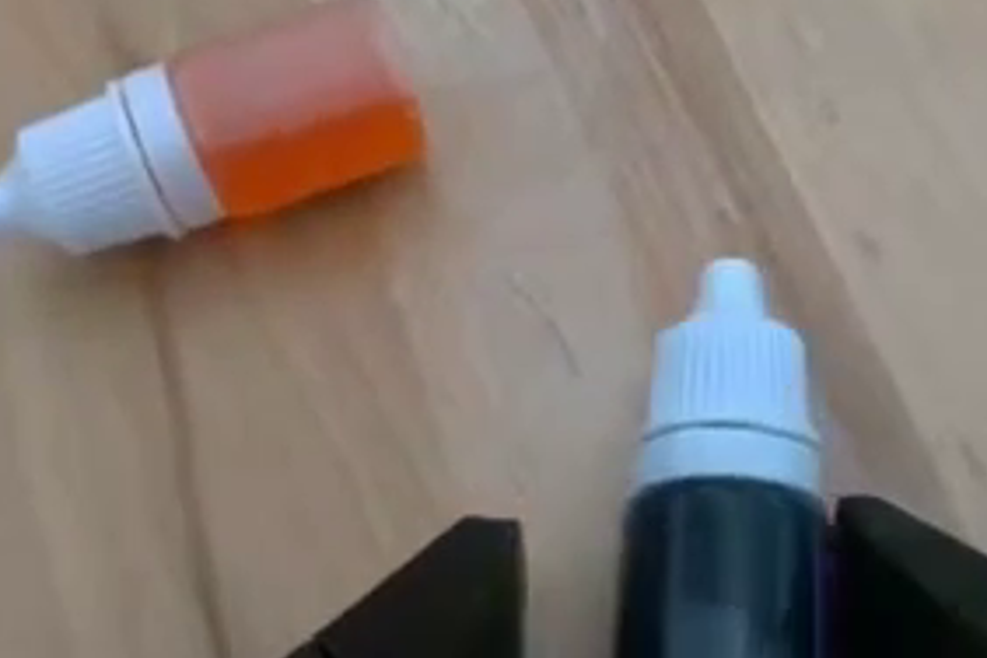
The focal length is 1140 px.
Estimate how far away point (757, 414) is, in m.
0.103
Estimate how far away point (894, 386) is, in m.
0.118
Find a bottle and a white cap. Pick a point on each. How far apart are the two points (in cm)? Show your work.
Bottle: at (267, 117), depth ≈ 11.7 cm
White cap: at (726, 425), depth ≈ 10.2 cm
Gap in the image plane ≈ 5.5 cm
Depth gap = 11.7 − 10.2 = 1.5 cm
Distance = √(gap in the image plane² + depth gap²) = √(5.5² + 1.5²) = 5.7 cm
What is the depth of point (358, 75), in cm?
11.9
